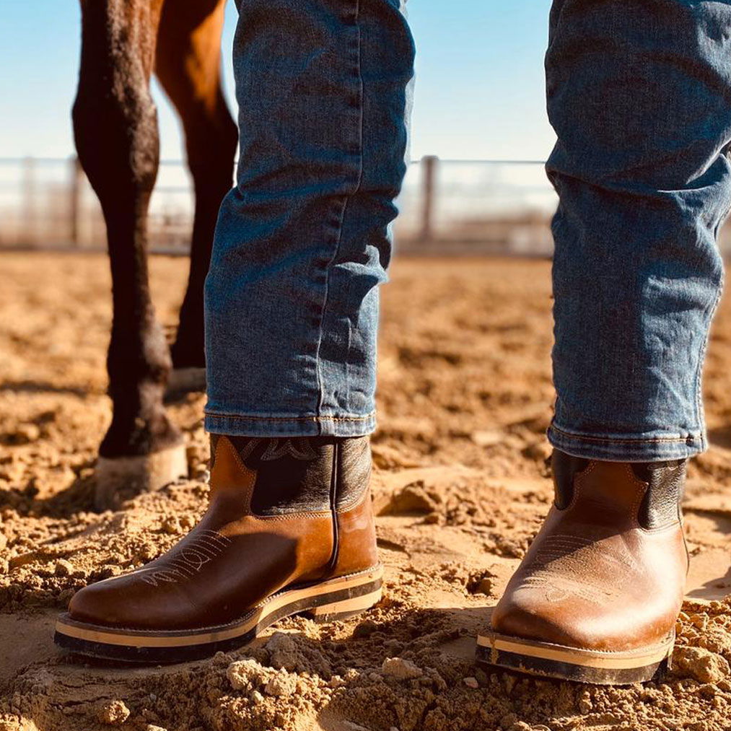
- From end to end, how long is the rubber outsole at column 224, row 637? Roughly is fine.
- 0.3 m
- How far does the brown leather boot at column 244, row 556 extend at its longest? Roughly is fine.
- 0.3 m
